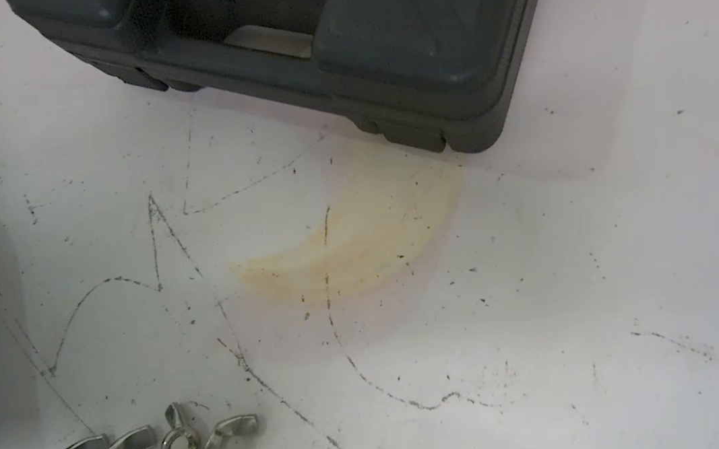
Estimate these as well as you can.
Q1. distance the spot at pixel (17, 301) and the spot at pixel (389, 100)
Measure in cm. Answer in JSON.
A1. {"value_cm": 23.9}

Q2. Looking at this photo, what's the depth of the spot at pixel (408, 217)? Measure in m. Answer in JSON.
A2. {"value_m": 0.216}

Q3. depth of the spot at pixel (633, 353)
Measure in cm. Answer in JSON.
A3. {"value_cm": 16.8}

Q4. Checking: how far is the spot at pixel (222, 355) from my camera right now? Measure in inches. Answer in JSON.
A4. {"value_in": 9.1}

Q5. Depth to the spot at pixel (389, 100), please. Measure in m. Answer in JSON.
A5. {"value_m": 0.177}

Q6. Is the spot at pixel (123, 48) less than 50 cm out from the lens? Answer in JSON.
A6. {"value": true}

